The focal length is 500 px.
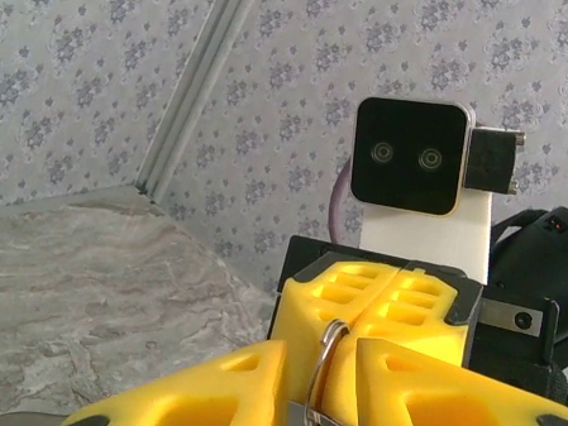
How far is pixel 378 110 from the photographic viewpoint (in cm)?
18.5

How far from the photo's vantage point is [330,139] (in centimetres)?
79.2

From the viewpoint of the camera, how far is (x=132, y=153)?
87.6cm

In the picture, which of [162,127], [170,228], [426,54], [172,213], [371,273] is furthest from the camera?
[172,213]

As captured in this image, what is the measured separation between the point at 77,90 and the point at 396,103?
0.619 metres

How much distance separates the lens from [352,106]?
0.766 meters

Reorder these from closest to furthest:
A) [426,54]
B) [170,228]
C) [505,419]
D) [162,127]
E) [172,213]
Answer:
[505,419]
[426,54]
[170,228]
[162,127]
[172,213]

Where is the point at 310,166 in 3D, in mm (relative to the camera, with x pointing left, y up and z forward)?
(-44, 77, 815)

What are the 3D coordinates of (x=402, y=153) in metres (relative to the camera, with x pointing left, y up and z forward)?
(-0.045, 0.023, 0.185)

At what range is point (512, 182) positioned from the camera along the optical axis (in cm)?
18.0

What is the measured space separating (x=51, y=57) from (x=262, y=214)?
0.404 m

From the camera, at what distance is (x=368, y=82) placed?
74.8 cm

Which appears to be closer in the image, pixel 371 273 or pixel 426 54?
pixel 371 273

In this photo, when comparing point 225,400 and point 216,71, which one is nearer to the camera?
point 225,400

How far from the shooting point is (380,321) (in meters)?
0.121

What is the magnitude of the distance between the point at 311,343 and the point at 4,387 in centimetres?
45.7

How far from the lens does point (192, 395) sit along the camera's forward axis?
0.074 meters

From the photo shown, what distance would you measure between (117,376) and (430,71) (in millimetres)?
567

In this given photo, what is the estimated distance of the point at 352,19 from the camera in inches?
29.20

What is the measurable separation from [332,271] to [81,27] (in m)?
0.609

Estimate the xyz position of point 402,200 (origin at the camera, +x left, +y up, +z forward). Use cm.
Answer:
(-4.6, 0.5, 18.9)

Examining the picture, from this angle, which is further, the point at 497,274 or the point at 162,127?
the point at 162,127

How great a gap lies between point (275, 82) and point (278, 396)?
0.777 meters
